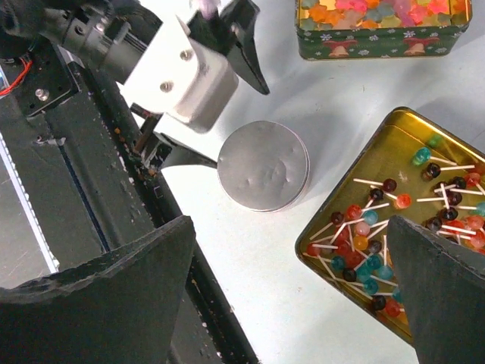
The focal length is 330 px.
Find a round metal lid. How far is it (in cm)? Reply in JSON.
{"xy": [264, 162], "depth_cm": 29.2}
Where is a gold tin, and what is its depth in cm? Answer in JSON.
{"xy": [407, 132], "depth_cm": 34.1}
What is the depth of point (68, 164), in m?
0.378
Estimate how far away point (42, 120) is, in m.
0.389
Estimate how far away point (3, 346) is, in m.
0.055
